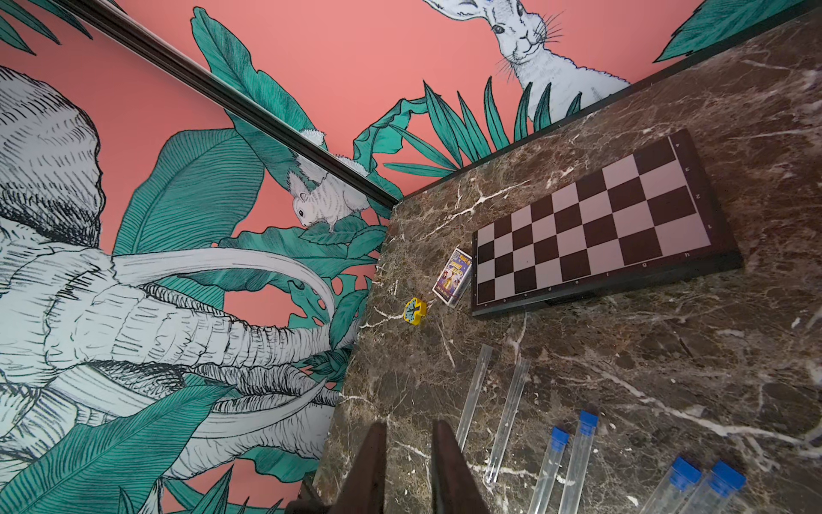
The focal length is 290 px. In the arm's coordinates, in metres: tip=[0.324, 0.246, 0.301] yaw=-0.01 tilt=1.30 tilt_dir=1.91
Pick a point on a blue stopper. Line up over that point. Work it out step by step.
Blue stopper: at (686, 475)
Where the gripper would land: (678, 478)
Gap right in the picture ≈ 0.006 m
Gap up in the picture ≈ 0.001 m
Picture right, in the arm's axes = (cos(yaw), sin(yaw)) = (cos(-0.01), sin(-0.01)) = (1.000, -0.010)
Picture up, in the arm's axes = (-sin(yaw), cos(yaw)) = (0.010, 1.000)
Move = gap right × picture right + gap up × picture up = 0.006 × (1.000, -0.010) + 0.001 × (0.010, 1.000) = (0.006, 0.001) m
Goal = tip + move = (0.324, 0.246) + (0.006, 0.001) = (0.330, 0.247) m
Distance to move = √(0.006² + 0.001²) = 0.006 m
Lined up before moving (within 0.02 m)? 0.006 < 0.02, so yes
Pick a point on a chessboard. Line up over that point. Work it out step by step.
Chessboard: at (632, 229)
Where the gripper would land: (678, 478)
Gap right in the picture ≈ 0.062 m, ignoring height (the point only appears left of the landing spot because of the viewpoint)
Gap up in the picture ≈ 0.198 m
Picture right, in the arm's axes = (cos(yaw), sin(yaw)) = (cos(-0.01), sin(-0.01)) = (1.000, -0.010)
Picture up, in the arm's axes = (-sin(yaw), cos(yaw)) = (0.010, 1.000)
Move = gap right × picture right + gap up × picture up = 0.062 × (1.000, -0.010) + 0.198 × (0.010, 1.000) = (0.064, 0.197) m
Goal = tip + move = (0.324, 0.246) + (0.064, 0.197) = (0.388, 0.443) m
Distance to move = √(0.064² + 0.197²) = 0.207 m
Lined up before moving (within 0.02 m)? 0.207 ≥ 0.02, so no
